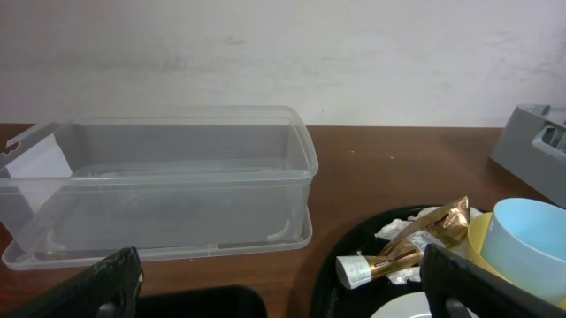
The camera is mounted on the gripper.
I'd like to know which is nearer the camera: the point at (x=80, y=162) or the point at (x=518, y=223).
A: the point at (x=80, y=162)
B: the point at (x=518, y=223)
B
Give me the range from the camera to the point at (x=165, y=60).
A: 0.55 m
B: 1.04 m
A
Distance of the point at (x=286, y=224) from the lens?
A: 0.15 m
B: 0.66 m
C: 1.39 m
D: 0.32 m
D
The point at (x=89, y=71) closer than 0.4 m to the lens?
A: No
B: Yes
A
From this vantage point, how far off is the point at (x=498, y=160)?
A: 0.79 m
B: 0.53 m
B
How far away from the viewer does the point at (x=351, y=57) sit?
A: 1.26 m
B: 0.85 m
C: 0.58 m
D: 0.39 m
C
How far would I have to move to get from the point at (x=351, y=57) to the point at (x=498, y=160) in a straight line?
A: 1.48 m
B: 0.91 m
C: 0.34 m
D: 0.55 m
C
